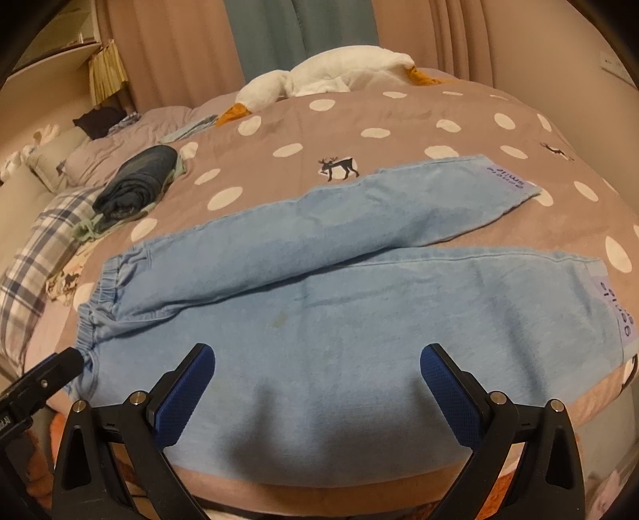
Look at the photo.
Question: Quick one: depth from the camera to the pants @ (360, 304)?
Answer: 194 mm

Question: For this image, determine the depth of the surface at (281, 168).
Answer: 422 mm

